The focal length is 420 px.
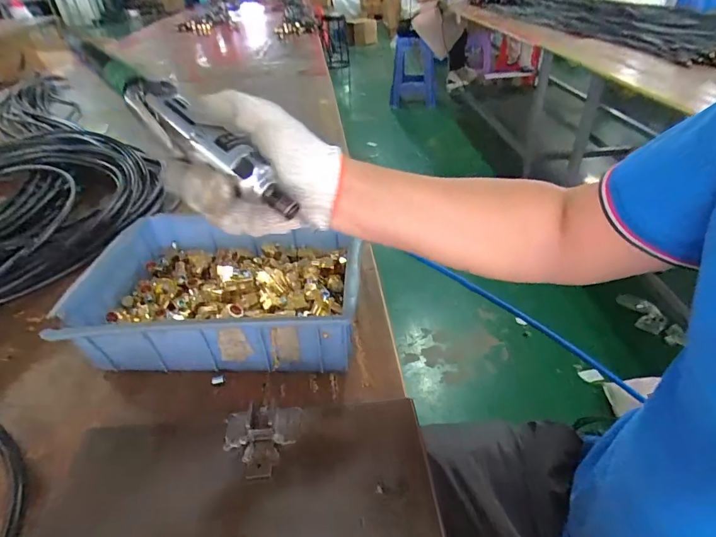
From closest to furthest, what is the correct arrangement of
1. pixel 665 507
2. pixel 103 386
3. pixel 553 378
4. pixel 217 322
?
pixel 665 507 < pixel 217 322 < pixel 103 386 < pixel 553 378

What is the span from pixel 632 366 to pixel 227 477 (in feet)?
5.210

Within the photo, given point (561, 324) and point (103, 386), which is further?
point (561, 324)

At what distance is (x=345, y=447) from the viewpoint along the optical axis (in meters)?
0.350

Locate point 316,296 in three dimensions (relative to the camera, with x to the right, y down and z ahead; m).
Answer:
(-0.044, 0.030, 0.438)

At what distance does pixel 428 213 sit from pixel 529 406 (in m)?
1.149

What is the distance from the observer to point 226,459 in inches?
13.68

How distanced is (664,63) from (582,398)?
1.160 m

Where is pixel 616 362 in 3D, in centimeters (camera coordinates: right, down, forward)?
(93.0, 33.6, 149.5)

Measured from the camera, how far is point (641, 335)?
58.29 inches

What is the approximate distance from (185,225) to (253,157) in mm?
279

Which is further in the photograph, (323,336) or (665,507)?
(323,336)

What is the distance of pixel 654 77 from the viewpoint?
1437 mm

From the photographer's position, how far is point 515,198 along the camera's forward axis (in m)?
0.394

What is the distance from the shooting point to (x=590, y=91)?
1.945 metres

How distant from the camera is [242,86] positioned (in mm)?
1521

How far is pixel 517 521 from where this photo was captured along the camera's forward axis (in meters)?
0.456

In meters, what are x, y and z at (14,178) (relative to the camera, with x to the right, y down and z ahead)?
(-0.658, -0.172, 0.796)

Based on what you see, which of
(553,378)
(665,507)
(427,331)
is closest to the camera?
(665,507)

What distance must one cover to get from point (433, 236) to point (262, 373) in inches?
8.83

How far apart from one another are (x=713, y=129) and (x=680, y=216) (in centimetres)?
5.9

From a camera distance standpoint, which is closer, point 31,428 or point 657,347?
point 31,428

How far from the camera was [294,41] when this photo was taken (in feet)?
8.087
